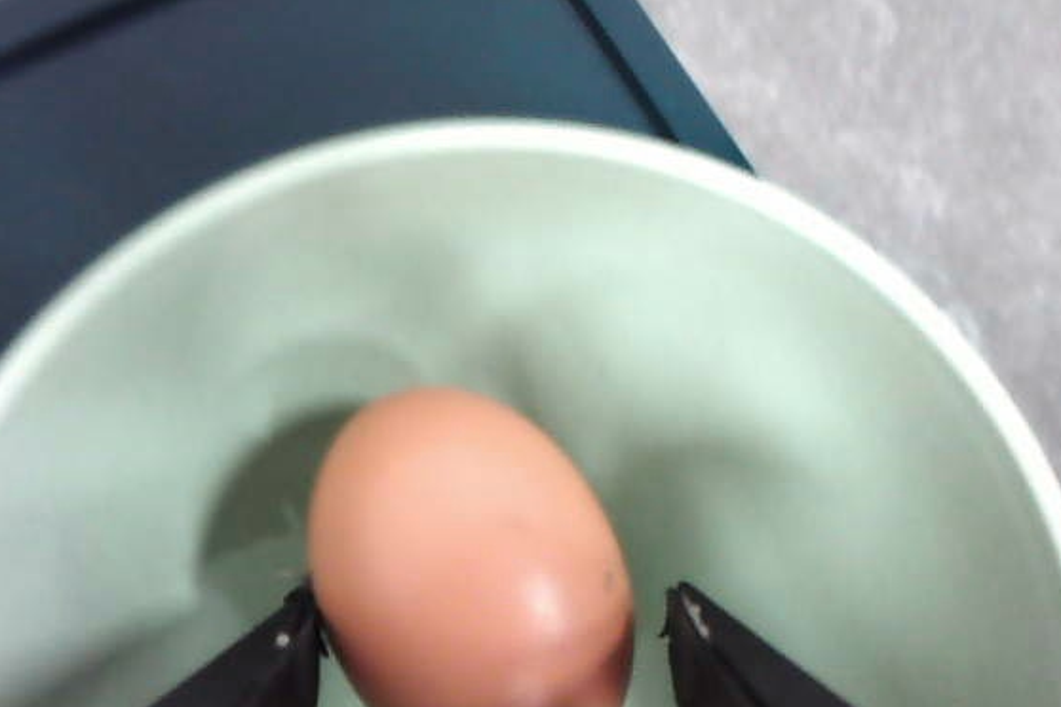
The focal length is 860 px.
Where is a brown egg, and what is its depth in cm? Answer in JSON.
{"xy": [470, 578], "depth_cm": 10.2}
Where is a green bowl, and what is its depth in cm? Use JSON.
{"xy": [795, 445], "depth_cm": 13.0}
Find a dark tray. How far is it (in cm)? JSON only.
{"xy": [69, 107], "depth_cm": 16.7}
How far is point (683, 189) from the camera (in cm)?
11.2
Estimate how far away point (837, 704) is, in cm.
9.2
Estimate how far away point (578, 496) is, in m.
0.115
